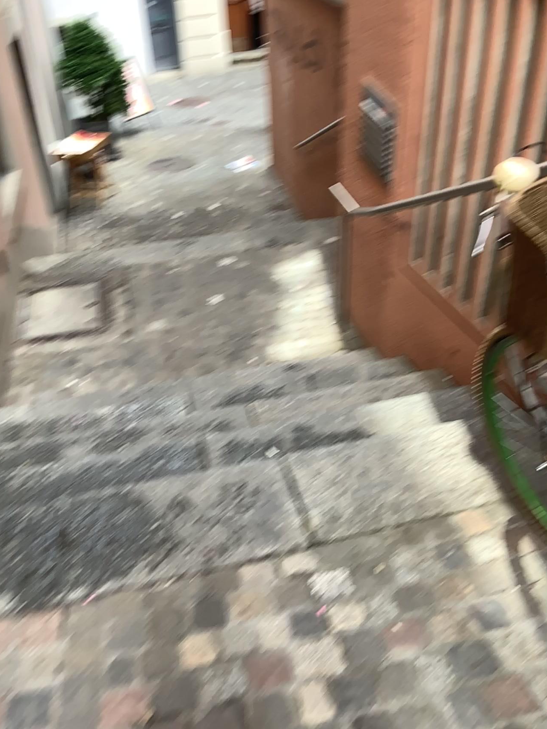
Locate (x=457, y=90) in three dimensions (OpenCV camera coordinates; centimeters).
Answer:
(68, -101, 252)

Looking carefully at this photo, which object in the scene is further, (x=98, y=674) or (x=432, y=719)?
(x=98, y=674)

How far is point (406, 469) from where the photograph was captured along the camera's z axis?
2157 millimetres

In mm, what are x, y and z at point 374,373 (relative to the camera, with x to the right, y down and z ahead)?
(491, 42, 3323)

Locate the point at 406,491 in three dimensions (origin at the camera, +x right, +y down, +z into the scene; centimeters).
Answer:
(40, 39, 208)

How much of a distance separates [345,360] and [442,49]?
1.64 meters

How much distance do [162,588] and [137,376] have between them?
219cm

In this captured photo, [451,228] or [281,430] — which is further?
[451,228]

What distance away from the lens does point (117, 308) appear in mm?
4656

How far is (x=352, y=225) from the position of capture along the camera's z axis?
3548 mm

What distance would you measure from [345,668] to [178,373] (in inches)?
99.1

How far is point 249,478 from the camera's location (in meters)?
2.15

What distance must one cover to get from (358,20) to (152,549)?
2913 mm

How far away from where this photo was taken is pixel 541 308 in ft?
4.24

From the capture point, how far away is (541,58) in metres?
2.06

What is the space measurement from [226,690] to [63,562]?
24.7 inches

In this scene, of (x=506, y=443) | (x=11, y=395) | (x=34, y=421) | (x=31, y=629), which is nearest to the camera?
(x=31, y=629)

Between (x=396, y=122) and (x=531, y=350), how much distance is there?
195 centimetres

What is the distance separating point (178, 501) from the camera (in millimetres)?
2091

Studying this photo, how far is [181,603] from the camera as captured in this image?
5.80 ft

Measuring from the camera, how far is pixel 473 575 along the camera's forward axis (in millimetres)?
1786

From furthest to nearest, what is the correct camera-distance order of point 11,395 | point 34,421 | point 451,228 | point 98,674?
point 11,395, point 34,421, point 451,228, point 98,674

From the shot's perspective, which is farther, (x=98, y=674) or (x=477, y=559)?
(x=477, y=559)
